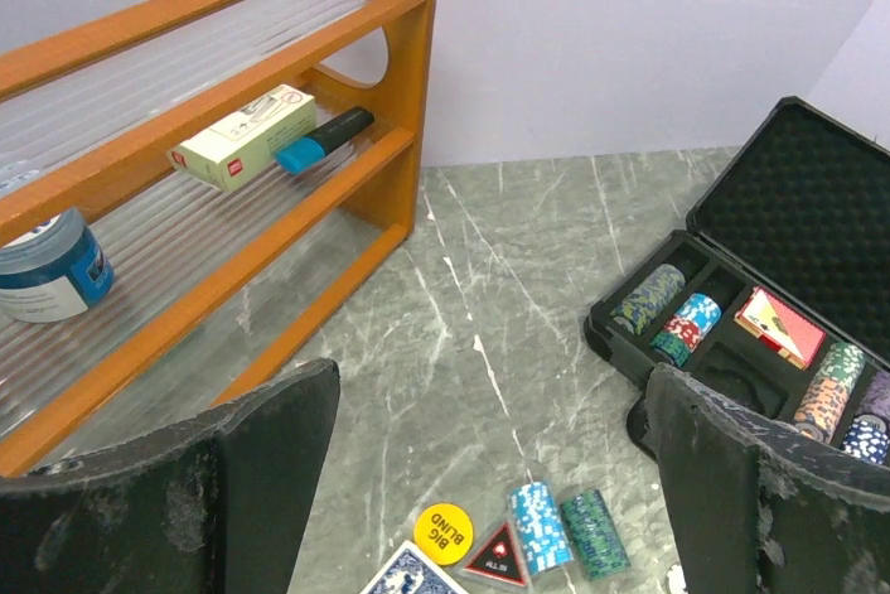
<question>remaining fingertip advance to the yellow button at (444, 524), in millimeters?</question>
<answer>68mm</answer>
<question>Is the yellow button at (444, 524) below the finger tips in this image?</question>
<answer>yes</answer>
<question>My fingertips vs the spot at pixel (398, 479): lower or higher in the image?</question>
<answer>higher</answer>
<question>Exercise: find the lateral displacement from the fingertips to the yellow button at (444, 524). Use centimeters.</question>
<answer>left: 5.2cm</answer>
